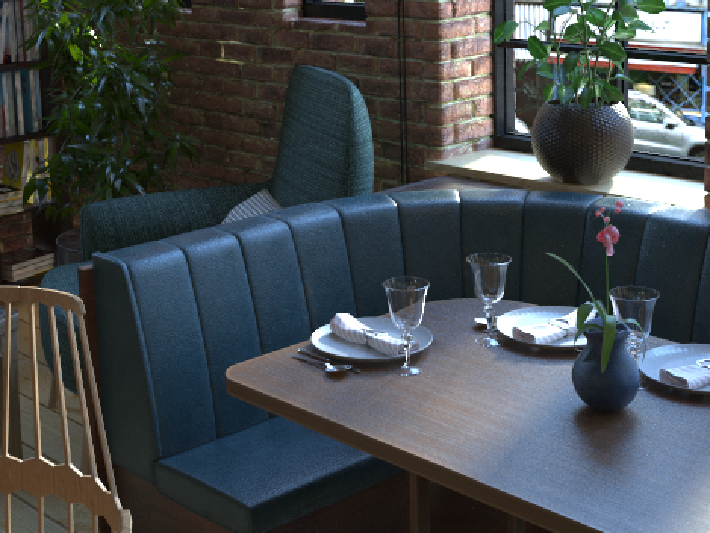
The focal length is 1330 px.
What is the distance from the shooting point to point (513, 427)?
2.59m

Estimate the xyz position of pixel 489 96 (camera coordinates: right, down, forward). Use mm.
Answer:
(426, -542, 4260)

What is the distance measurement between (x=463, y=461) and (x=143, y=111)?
2.42 meters

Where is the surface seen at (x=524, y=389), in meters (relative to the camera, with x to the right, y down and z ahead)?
(0.34, 0.24, 2.77)

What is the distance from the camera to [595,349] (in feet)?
8.60

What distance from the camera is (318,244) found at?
11.5 feet

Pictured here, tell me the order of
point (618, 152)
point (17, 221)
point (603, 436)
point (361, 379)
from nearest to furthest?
point (603, 436) < point (361, 379) < point (618, 152) < point (17, 221)

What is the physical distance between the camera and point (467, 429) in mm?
2589

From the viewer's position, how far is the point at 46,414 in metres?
4.39

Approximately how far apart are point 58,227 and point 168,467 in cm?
262

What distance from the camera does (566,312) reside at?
318 centimetres

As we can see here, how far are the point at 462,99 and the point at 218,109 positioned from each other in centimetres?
110

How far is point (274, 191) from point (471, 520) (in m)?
1.40

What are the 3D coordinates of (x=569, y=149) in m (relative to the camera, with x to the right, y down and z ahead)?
(0.59, -0.32, 3.71)

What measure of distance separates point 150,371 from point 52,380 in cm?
136

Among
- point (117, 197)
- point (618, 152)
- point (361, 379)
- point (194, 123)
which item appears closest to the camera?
point (361, 379)

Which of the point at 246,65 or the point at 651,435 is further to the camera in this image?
the point at 246,65

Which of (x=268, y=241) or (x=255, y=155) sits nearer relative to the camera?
(x=268, y=241)

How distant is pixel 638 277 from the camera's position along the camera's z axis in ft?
11.4

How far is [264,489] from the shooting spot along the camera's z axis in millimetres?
3024

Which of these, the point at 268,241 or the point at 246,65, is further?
the point at 246,65

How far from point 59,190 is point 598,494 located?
3033mm

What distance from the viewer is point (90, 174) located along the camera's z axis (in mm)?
4738
